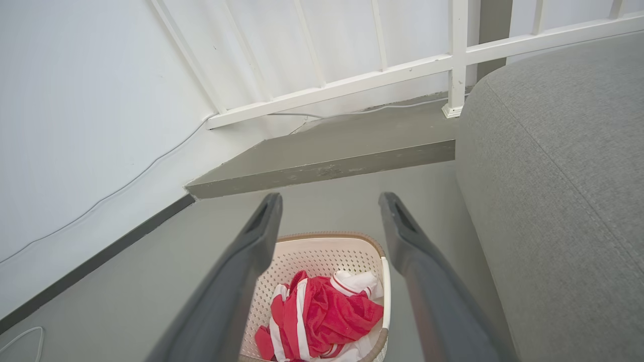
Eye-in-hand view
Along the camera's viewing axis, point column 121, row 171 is 81.2 cm out.
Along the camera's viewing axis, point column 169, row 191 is 92.8 cm out.
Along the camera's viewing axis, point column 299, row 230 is 69.7 cm out.
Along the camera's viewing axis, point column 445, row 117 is 77.7 cm out.
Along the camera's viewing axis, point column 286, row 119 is 108.5 cm out.
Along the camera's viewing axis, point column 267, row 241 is 8.7 cm out.
